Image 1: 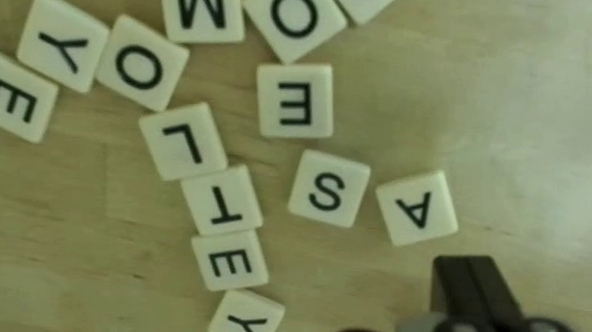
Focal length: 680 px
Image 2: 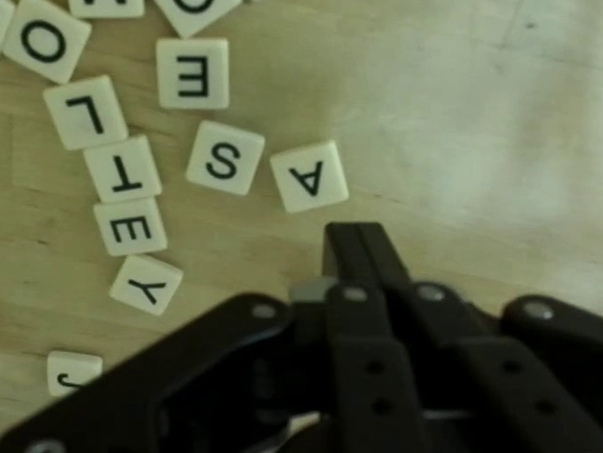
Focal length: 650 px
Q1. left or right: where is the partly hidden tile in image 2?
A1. left

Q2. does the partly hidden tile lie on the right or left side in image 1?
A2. left

